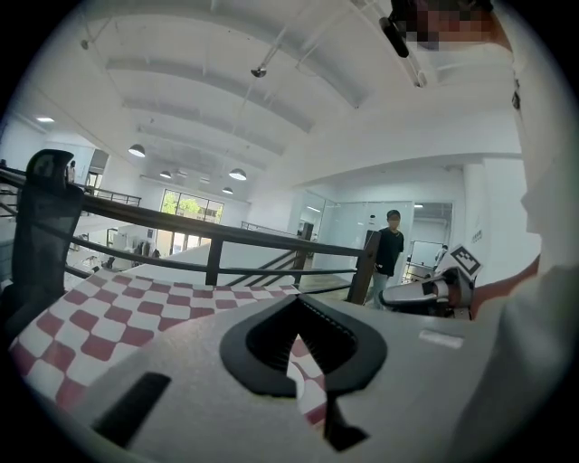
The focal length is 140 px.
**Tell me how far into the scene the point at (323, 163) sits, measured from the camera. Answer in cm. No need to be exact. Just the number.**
264

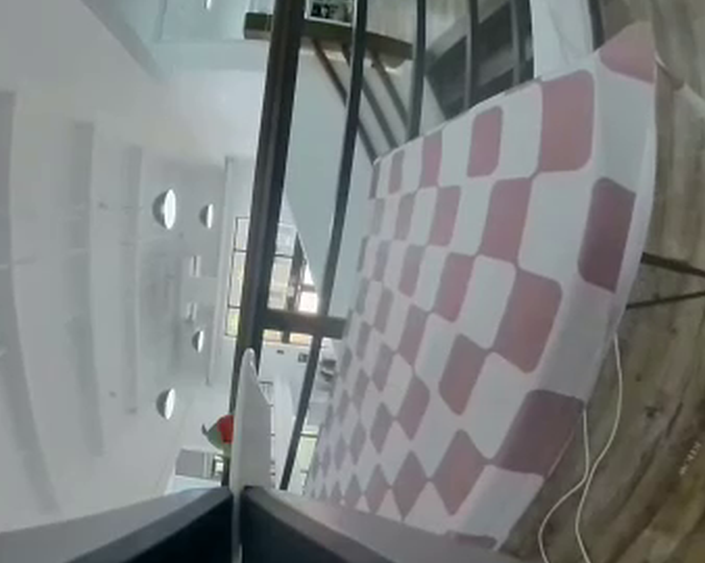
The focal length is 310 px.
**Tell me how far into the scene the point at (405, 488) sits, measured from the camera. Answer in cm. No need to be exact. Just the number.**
43

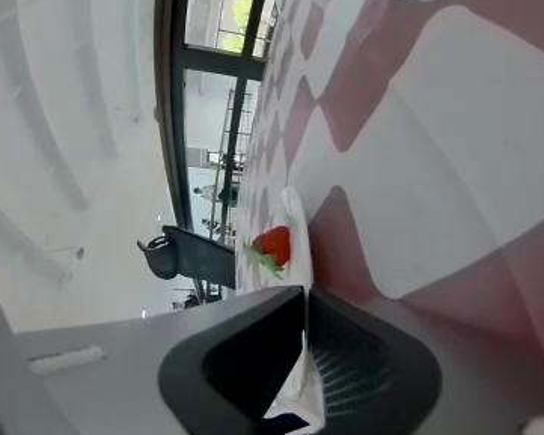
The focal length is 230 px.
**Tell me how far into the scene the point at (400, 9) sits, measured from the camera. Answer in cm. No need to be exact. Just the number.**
6

